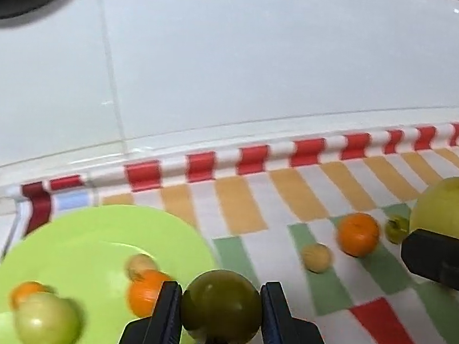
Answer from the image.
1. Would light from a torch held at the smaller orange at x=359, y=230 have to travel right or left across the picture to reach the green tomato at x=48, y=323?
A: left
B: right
A
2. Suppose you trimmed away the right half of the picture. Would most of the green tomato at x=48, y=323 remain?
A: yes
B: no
A
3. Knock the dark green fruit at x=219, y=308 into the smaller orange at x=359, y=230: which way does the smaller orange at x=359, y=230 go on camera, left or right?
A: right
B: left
A
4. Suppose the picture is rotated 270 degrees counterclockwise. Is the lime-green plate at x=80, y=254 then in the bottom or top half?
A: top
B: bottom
A
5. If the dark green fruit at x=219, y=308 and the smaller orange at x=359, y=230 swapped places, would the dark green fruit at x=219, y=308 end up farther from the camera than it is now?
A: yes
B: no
A
